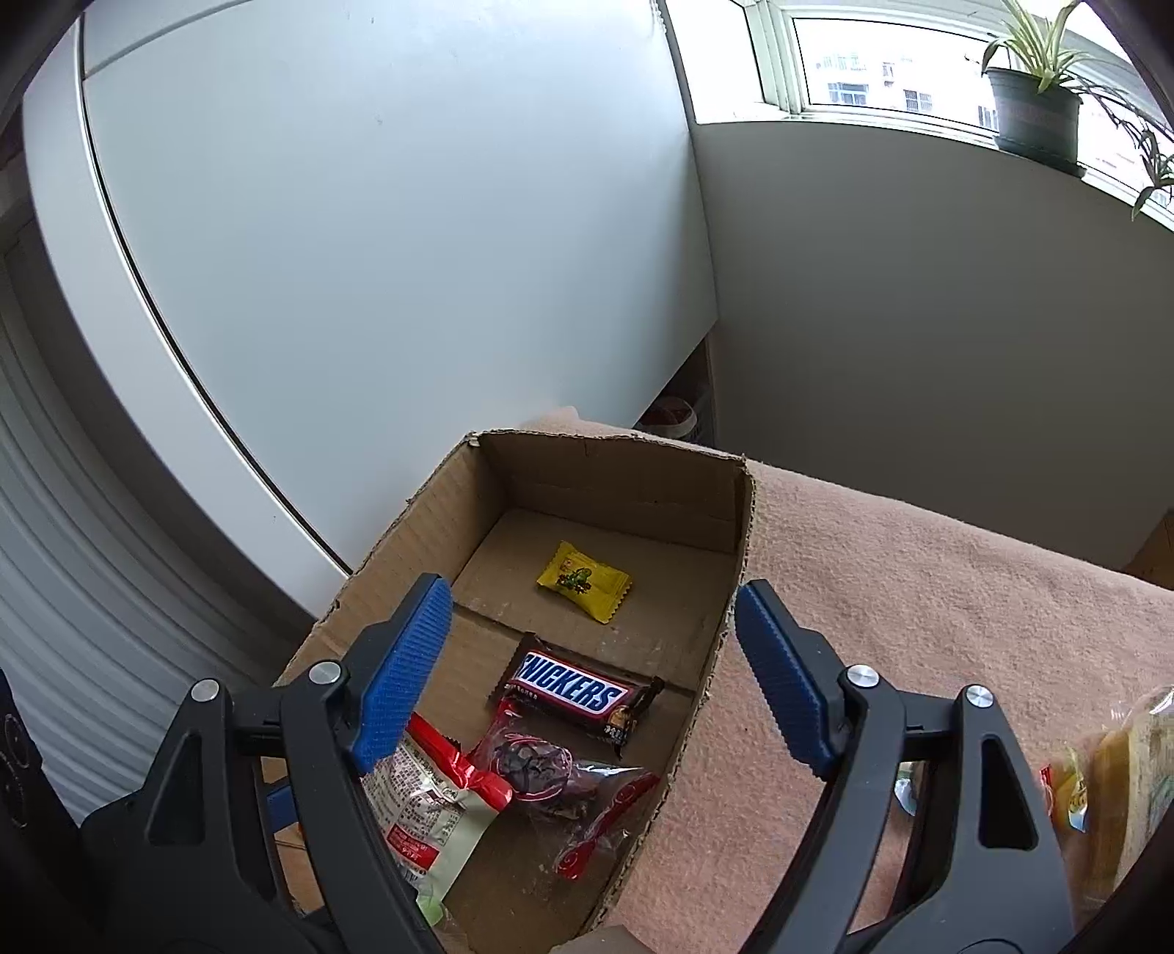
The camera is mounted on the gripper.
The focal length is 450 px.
Do you know how wide the yellow packaged slab is, in m? Answer: About 0.024 m across.
I need the actual distance from the pink cloth near (943, 604) to the cardboard box near (658, 511), not the on-screen one. I need it in m. Answer: Looks like 0.165 m.
how far away is the pink cloth from the camera in this shot
I need it in m. Answer: The depth is 0.169 m.
How far into the scene is the yellow packaged slab, counting from the camera, in m? Answer: Somewhere near 0.223 m.
